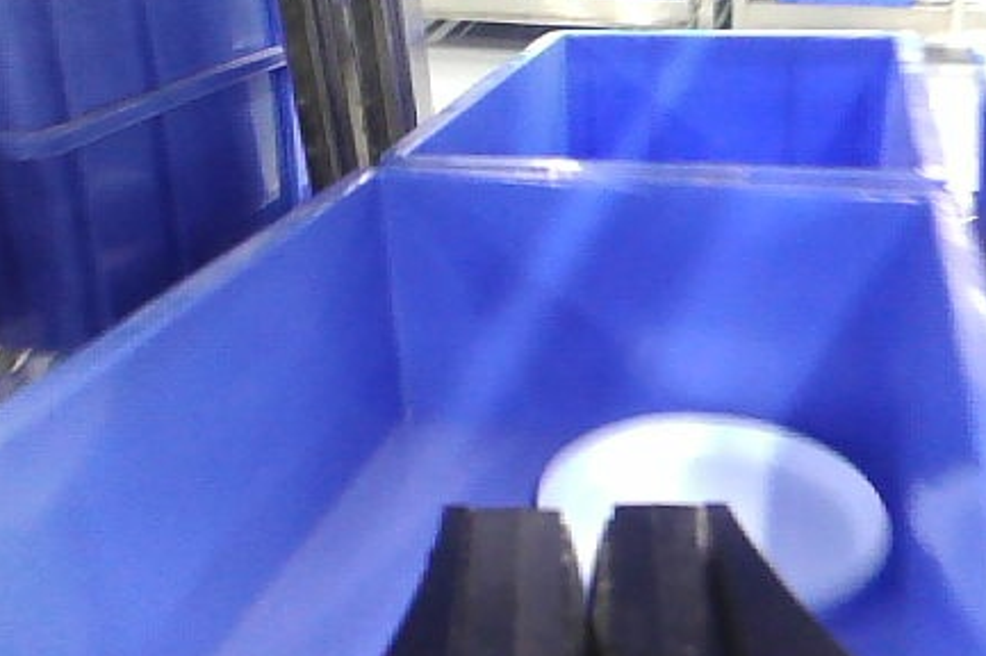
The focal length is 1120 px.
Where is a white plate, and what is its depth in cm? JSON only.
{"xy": [798, 499], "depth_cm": 59.2}
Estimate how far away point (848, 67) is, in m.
1.05
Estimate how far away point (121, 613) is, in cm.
44.6
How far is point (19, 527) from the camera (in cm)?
39.5
